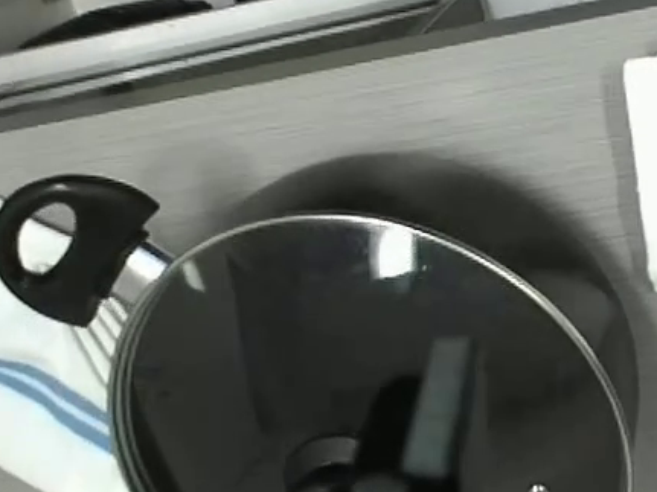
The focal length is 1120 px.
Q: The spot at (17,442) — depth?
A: 28.1 inches.
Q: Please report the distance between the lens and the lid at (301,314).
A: 19.6 inches.
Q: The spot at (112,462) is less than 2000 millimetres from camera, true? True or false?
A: True.
